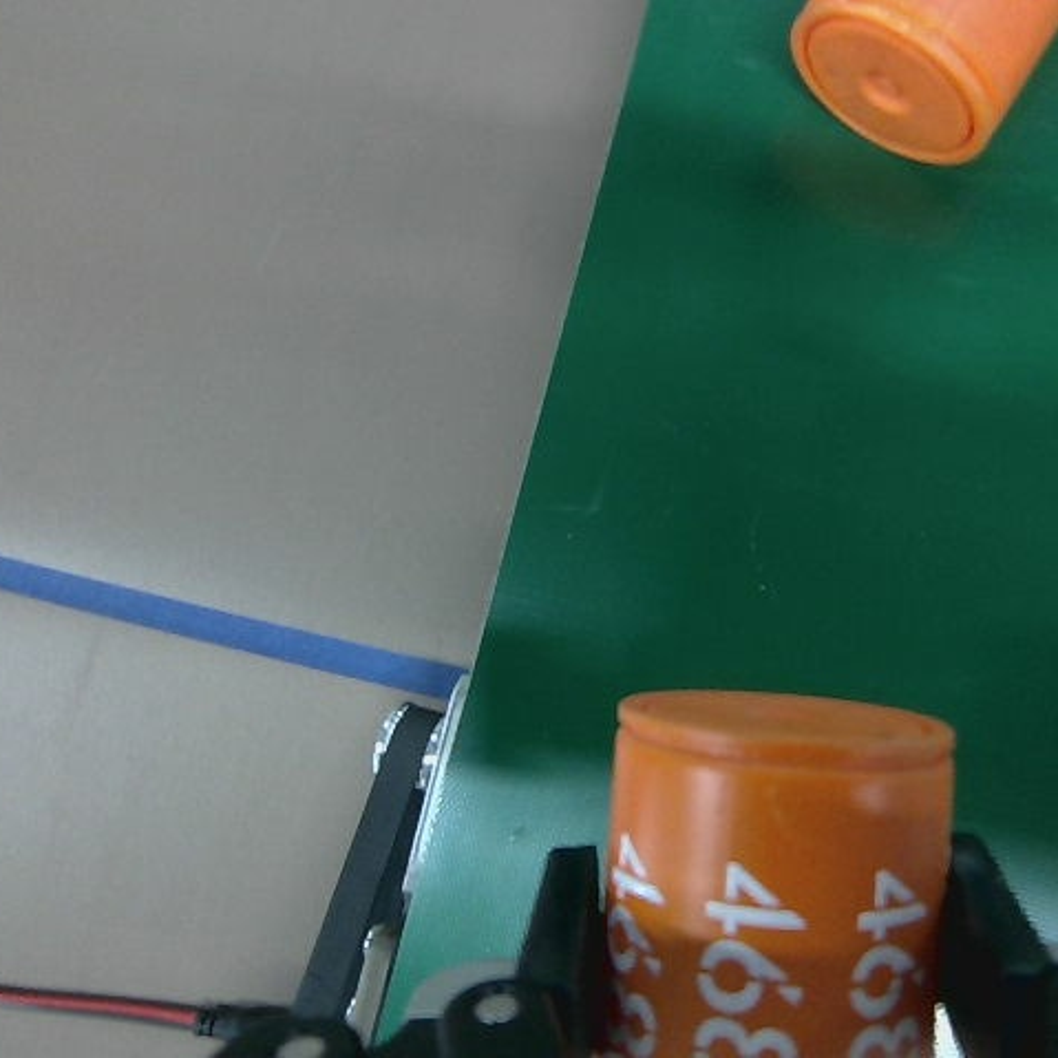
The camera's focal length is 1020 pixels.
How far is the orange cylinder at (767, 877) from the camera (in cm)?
13.5
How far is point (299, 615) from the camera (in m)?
0.30
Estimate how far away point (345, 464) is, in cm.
30.6
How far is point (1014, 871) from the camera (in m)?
0.20
